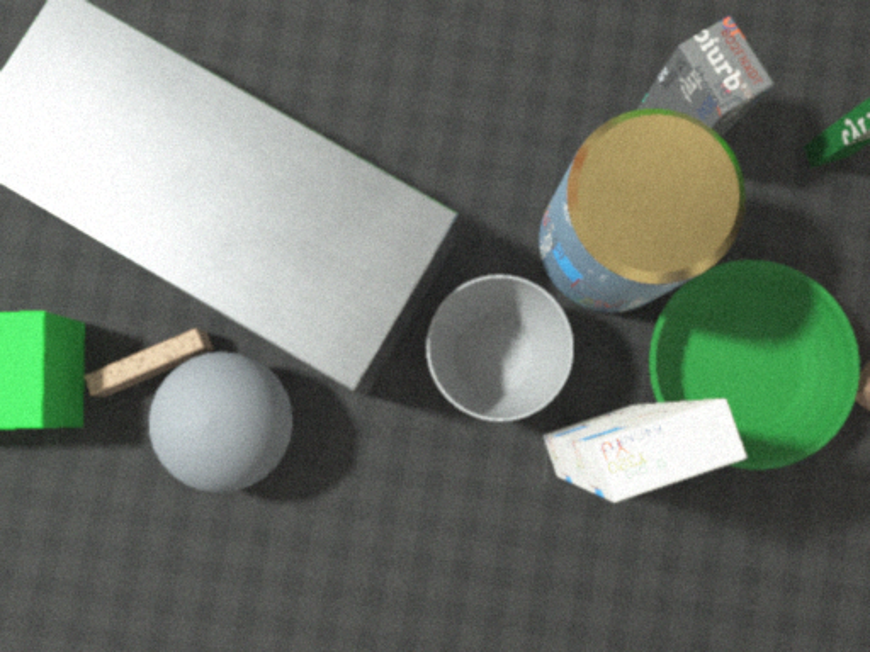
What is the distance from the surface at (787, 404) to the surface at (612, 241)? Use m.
0.165 metres
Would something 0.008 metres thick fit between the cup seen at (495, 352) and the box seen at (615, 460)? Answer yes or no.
Yes
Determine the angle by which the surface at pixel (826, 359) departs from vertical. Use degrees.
33 deg
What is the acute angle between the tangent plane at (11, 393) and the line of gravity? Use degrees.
90 deg
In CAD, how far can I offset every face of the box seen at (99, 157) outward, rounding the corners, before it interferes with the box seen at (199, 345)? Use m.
0.013 metres
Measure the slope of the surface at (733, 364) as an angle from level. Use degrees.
0 deg
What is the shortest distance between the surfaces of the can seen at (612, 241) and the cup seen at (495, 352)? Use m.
0.015 metres
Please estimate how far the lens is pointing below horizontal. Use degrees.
84 deg
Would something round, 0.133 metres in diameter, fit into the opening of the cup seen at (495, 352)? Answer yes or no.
No
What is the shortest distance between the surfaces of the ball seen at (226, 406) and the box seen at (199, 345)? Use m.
0.007 metres
